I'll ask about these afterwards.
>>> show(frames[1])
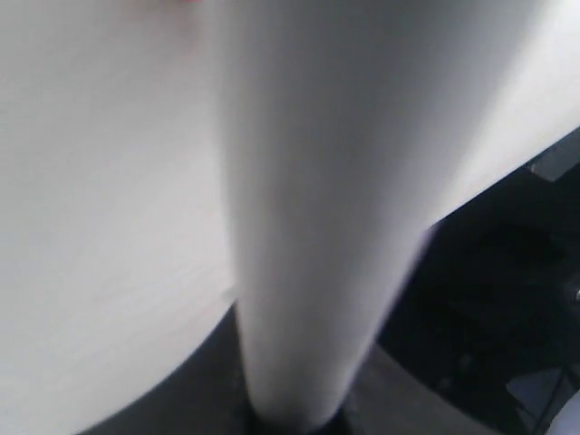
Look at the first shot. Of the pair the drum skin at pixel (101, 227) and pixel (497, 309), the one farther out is pixel (497, 309).
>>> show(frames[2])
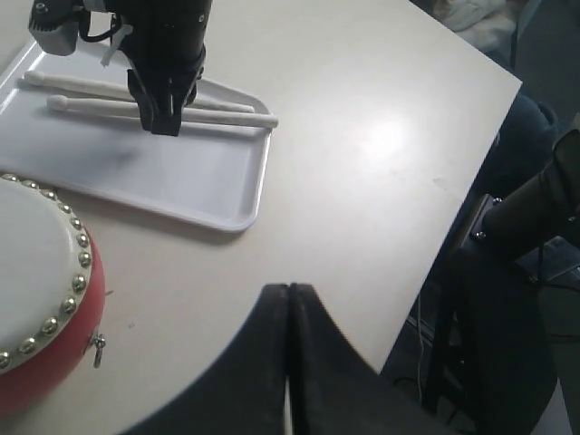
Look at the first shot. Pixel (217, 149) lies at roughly 26.1 cm from the camera.
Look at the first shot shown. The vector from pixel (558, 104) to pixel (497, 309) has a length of 15.3 cm.
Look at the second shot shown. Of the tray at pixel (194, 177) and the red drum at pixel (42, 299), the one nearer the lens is the red drum.
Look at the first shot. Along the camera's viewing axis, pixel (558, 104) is 30.5 cm out.
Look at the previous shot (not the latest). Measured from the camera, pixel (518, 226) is 32.3 cm away.
